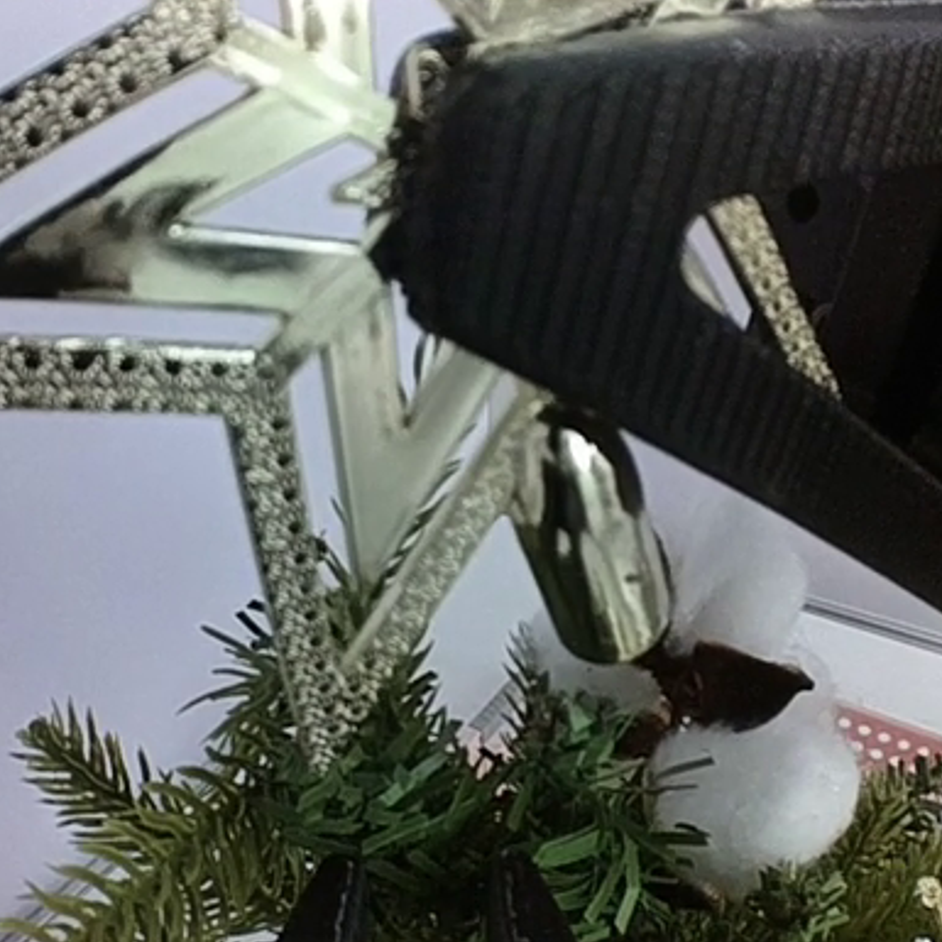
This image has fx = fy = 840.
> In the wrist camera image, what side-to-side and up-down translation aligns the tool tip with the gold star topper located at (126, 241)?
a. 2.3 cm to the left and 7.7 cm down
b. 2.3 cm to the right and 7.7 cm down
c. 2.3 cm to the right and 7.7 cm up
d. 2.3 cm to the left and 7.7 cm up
d
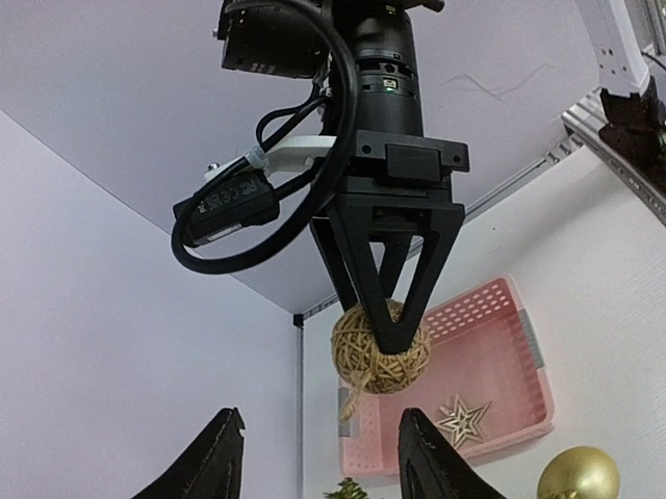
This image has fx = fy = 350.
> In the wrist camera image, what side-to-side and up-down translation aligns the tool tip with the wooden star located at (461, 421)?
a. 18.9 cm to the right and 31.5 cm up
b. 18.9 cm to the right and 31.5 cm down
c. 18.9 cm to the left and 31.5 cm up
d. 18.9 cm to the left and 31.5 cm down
b
